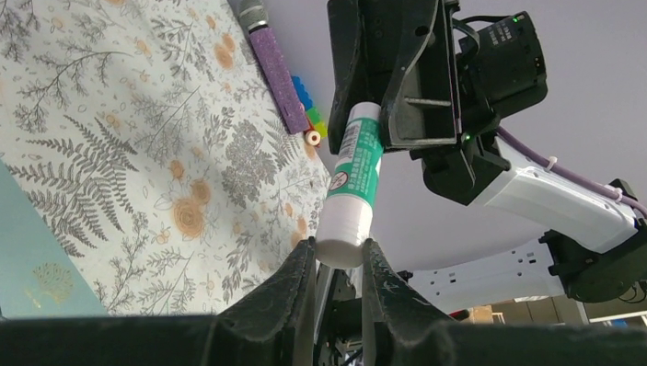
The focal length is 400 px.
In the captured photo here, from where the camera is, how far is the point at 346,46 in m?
0.235

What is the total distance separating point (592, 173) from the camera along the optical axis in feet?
2.400

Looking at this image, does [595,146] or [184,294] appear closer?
[184,294]

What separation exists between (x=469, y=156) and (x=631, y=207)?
22.8cm

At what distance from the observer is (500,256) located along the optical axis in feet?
1.680

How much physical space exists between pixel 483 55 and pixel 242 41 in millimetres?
469

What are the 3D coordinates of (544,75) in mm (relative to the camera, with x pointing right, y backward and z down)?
(171, -298, -83)

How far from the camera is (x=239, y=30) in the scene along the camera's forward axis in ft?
2.215

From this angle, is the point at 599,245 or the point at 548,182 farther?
the point at 599,245

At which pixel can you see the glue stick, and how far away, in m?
(354, 177), 0.158 m

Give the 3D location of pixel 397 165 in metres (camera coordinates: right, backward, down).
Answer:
(0.155, -0.824, -0.035)

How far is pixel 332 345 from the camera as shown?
1.943ft

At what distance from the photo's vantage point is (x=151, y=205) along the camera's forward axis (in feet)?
1.315

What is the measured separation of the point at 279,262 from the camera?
0.563 meters

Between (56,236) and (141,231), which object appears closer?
(56,236)

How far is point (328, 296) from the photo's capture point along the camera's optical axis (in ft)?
2.107

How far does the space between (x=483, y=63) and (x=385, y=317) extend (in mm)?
281

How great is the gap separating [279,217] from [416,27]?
42.4cm
